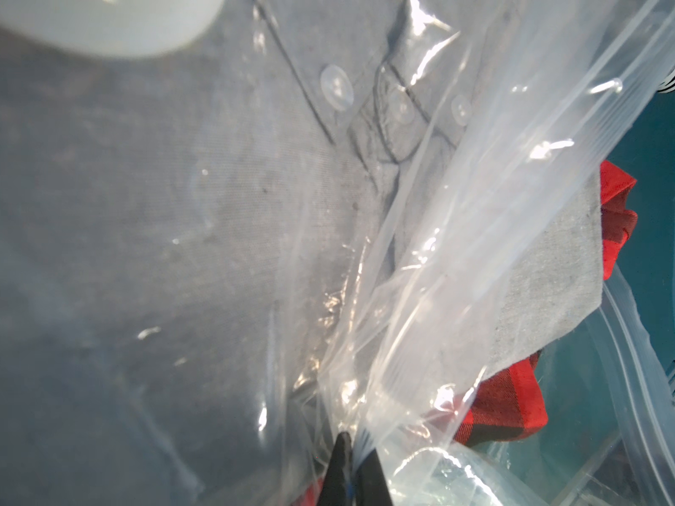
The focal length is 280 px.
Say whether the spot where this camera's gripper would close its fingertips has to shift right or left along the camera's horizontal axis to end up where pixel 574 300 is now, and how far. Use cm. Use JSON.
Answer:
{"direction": "right", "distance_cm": 12.4}

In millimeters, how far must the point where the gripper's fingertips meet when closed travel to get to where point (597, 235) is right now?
151

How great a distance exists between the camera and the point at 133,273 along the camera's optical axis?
0.06 meters

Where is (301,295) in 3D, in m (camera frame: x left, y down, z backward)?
(0.010, 0.012, -0.082)

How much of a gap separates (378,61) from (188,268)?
0.07 metres

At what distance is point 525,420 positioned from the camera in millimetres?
154

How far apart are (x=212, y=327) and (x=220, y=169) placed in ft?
0.12

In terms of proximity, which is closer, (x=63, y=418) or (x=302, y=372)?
(x=63, y=418)

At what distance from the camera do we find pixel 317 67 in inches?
2.89

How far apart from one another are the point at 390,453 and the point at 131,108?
4.99 inches

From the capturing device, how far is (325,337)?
3.57 inches

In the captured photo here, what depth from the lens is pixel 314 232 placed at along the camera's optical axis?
0.08 metres

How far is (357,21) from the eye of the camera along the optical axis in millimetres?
77

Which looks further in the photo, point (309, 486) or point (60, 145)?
point (309, 486)

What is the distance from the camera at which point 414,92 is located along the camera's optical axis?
86 millimetres

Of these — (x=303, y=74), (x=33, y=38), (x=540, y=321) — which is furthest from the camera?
(x=540, y=321)

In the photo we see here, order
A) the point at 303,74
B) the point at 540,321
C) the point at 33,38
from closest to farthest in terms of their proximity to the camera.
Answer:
the point at 33,38
the point at 303,74
the point at 540,321

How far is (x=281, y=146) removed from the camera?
2.84 inches

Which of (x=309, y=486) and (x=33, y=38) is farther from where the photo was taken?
(x=309, y=486)

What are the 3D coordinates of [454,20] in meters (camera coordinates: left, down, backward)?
(-0.037, -0.068, -0.087)

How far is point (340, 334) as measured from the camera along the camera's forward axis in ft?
0.30

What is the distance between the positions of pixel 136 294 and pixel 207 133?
3.6 centimetres

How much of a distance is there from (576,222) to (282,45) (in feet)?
0.50

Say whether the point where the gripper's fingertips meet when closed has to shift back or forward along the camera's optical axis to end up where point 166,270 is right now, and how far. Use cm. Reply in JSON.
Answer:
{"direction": "back", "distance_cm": 2.9}

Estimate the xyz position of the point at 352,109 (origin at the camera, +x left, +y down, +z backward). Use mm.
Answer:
(-4, -37, -79)

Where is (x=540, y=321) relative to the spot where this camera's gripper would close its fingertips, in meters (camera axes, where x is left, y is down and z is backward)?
(-0.101, -0.018, -0.047)
